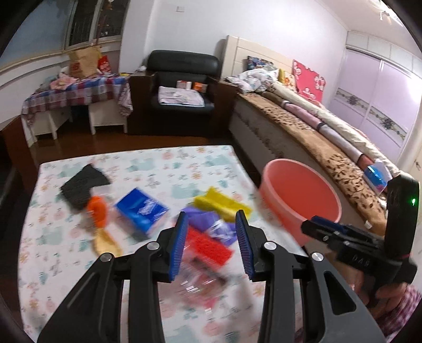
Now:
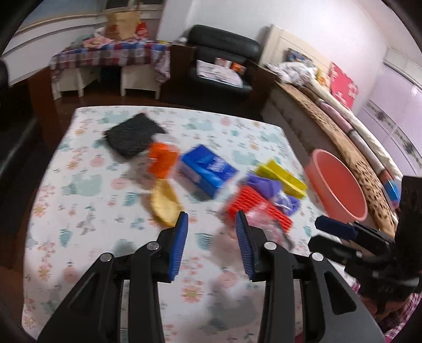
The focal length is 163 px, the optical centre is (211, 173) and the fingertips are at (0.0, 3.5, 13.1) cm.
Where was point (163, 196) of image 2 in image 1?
[104, 241]
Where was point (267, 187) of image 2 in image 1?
[200, 220]
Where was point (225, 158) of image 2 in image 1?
[161, 196]
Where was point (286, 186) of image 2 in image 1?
[225, 214]
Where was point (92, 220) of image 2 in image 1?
[59, 264]
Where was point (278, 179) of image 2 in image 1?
[214, 208]
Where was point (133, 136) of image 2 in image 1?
[82, 189]
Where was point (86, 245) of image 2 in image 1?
[57, 283]
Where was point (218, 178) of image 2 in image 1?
[147, 220]
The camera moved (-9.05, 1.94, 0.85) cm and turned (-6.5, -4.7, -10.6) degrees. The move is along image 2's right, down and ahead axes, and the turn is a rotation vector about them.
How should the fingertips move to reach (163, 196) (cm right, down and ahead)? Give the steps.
Match in image 1: (104, 241)
Lens distortion: too large to triangulate
Depth ≈ 19.0 cm
Right of the camera ≈ -5.9 cm
Down from the camera ≈ 2.7 cm
From the fingertips = (right, down, depth) - fingertips = (-5.9, 2.7, 19.0) - (0.0, 3.5, 13.1) = (-5.9, -0.8, 5.9) cm
Between the fingers? no
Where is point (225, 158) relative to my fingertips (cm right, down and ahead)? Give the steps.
Match in image 1: (161, 196)
Lens distortion: small
Without the rotation = (161, 196) rotated by (6.5, 4.7, 10.6) degrees = (174, 169)
Disparity in x = 174 - 225 = -51 px
Pixels from centre = 174 - 211 = -37 px
Depth = (focal length × move right - pixels from centre × move ahead) / disparity = (163 × (-9.05) - (-37) × 0.85) / (-51) = (-1475.15 - (-31.45)) / (-51) = -1443.7 / (-51) = 28.3 cm
Right of the camera = (x - centre x) × depth / focal length = (225 - 211) × 28.3 / 163 = 2.4 cm
Down from the camera = (y - centre y) × depth / focal length = (158 - 173) × 28.3 / 163 = -2.6 cm
From the fingertips = (right, down, depth) - fingertips = (2.4, -2.6, 28.3) - (0.0, 3.5, 13.1) = (2.4, -6.1, 15.2) cm
Between the fingers? no
